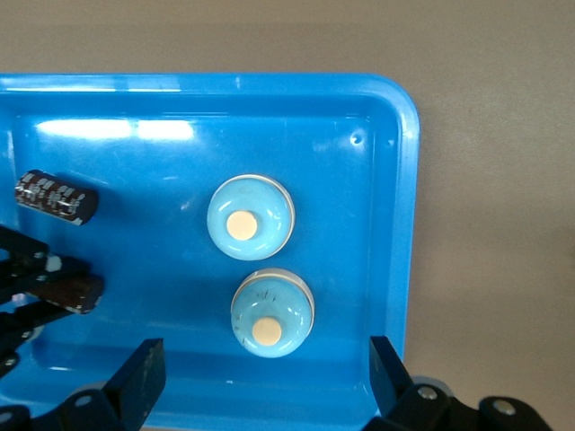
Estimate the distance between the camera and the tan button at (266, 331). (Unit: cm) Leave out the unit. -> 23.7
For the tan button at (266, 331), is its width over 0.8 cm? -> Yes.
